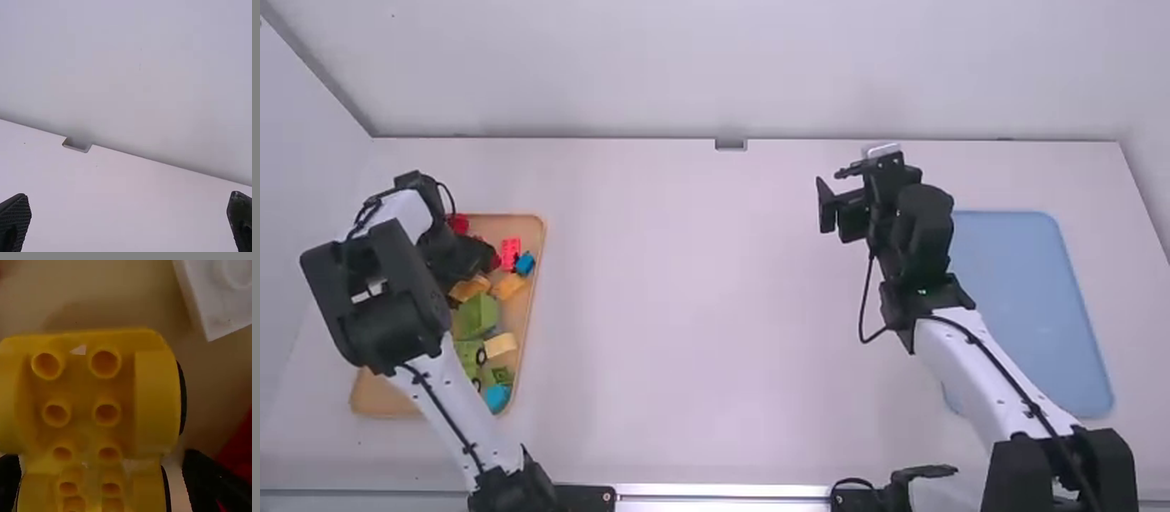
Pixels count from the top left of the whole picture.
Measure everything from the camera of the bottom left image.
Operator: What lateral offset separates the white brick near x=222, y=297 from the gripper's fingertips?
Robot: 36 mm to the right or so.
